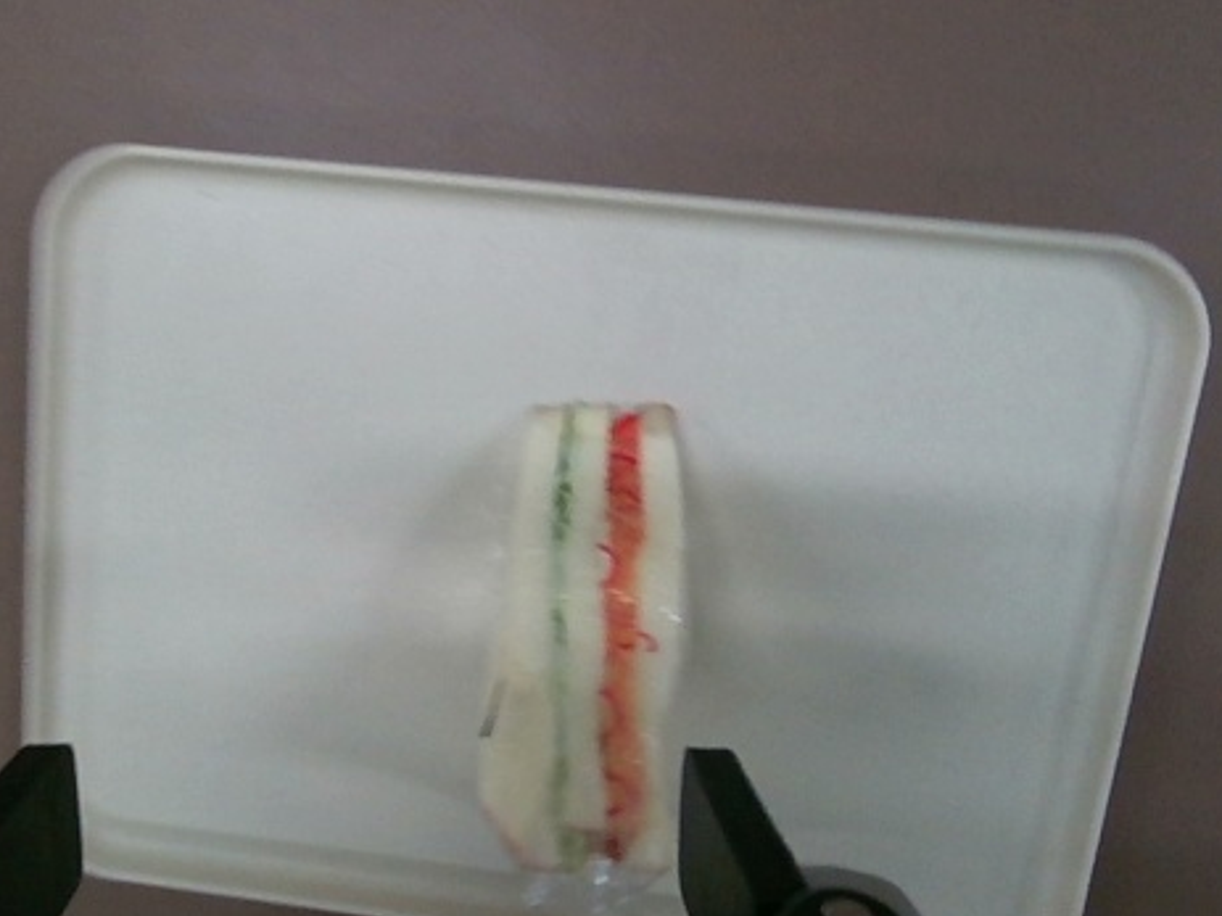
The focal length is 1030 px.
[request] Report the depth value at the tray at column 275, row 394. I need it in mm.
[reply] 354
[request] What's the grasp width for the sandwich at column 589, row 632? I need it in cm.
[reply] 5.5
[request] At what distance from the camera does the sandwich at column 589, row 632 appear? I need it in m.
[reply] 0.295
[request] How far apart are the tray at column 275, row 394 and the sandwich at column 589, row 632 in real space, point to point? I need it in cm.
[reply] 13.7
